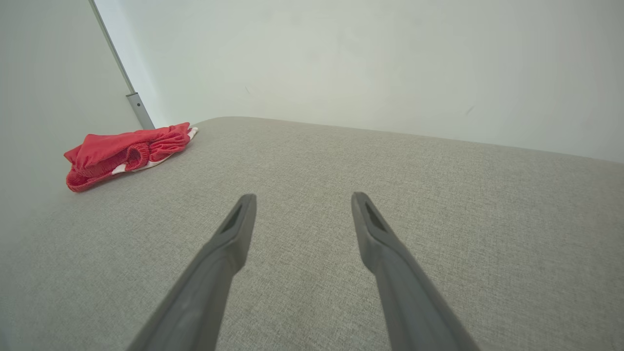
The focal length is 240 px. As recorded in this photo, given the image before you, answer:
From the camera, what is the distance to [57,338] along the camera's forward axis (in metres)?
0.173

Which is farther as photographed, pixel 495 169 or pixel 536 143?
pixel 536 143

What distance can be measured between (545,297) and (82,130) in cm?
121.5

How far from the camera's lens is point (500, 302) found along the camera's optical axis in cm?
14.3

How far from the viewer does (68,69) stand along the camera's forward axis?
749 mm

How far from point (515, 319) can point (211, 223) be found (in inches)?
9.86

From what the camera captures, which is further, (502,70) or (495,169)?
(502,70)

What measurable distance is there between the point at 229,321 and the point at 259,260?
4.9 cm

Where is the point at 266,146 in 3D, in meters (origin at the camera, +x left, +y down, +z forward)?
(0.073, -0.074, 0.371)

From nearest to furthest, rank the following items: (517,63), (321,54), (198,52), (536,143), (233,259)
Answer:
1. (233,259)
2. (517,63)
3. (536,143)
4. (321,54)
5. (198,52)

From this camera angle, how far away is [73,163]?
0.328 metres

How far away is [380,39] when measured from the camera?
1.547 ft

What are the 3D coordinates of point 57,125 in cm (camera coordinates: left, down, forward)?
(85.9, -22.9, 75.0)

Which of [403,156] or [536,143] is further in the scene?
[536,143]

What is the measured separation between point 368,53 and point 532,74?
0.292 meters

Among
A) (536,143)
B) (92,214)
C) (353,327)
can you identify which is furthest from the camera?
(536,143)

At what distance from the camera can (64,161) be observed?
78.0cm

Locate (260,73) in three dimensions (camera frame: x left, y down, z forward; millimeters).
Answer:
(148, -338, 662)

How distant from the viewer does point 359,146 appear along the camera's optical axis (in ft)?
1.108

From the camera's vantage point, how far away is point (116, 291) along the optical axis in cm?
20.2

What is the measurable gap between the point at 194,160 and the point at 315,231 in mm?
259

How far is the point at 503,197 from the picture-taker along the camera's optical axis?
216 millimetres

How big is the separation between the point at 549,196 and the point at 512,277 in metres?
0.115
